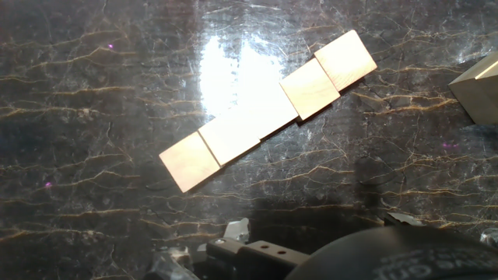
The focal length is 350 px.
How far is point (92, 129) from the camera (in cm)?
42.5
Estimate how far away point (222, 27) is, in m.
0.422
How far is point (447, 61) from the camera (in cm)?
42.1
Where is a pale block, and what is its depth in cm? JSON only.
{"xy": [308, 86], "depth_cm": 37.3}
